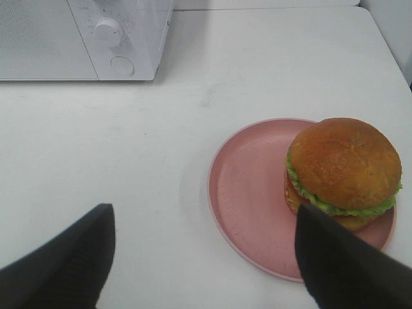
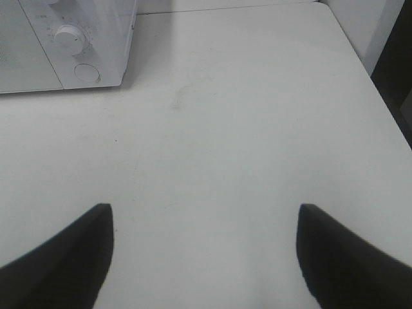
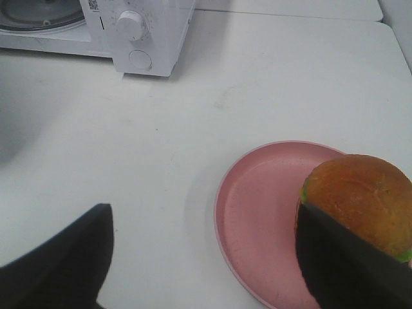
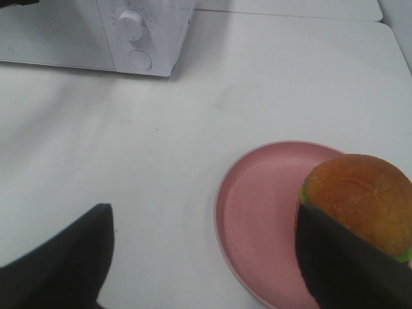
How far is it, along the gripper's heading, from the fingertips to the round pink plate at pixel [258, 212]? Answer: About 0.218 meters along the axis.
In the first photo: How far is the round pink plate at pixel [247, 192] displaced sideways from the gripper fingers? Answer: About 0.057 meters to the right, I think.
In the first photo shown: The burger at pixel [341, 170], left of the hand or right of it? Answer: I'm going with right.
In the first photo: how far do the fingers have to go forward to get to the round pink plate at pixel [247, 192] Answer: 0.245 meters.
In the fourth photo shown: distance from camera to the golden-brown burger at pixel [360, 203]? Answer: Looks like 0.262 meters.
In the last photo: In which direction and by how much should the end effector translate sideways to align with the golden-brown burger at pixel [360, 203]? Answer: Something like 0.128 meters to the right.
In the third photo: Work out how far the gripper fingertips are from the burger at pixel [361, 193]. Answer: About 0.195 meters from the burger at pixel [361, 193].
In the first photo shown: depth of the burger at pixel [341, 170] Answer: The burger at pixel [341, 170] sits about 0.304 meters away.
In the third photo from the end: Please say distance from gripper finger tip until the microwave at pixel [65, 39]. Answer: The gap is 0.400 meters.
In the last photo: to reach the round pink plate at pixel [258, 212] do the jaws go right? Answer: yes
